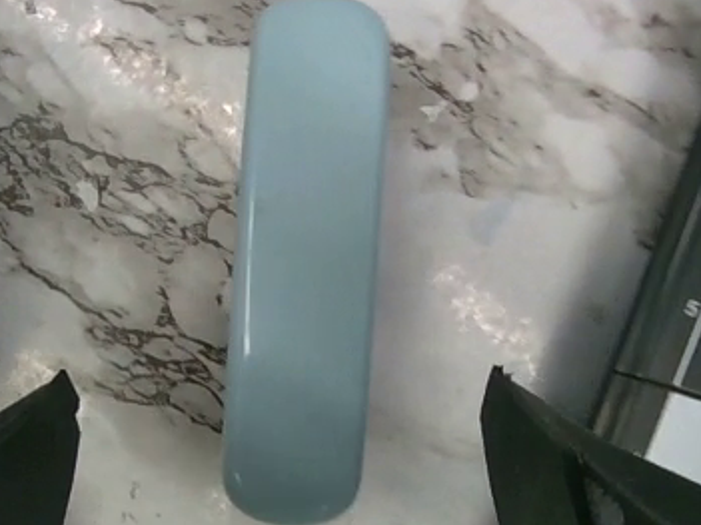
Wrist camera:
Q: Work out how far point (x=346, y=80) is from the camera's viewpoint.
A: Approximately 151mm
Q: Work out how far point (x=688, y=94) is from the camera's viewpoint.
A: Approximately 195mm
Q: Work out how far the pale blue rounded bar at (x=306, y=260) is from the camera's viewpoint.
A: Approximately 149mm
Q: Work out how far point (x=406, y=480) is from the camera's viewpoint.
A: Approximately 202mm
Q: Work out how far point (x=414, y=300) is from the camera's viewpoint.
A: Approximately 196mm
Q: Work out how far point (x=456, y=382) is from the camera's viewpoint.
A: Approximately 199mm
